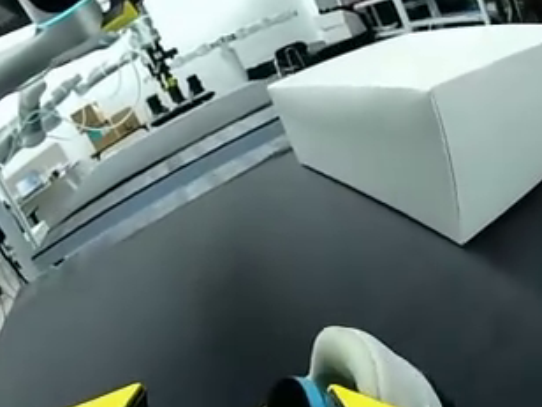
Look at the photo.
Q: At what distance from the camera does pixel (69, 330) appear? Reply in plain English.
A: I'd say 45.5 centimeters.
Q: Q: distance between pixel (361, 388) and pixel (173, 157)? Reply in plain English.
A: Around 119.7 centimeters.
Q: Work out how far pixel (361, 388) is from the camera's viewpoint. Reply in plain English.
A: About 9.8 centimeters from the camera.
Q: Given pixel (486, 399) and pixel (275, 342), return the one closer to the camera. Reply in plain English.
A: Pixel (486, 399).
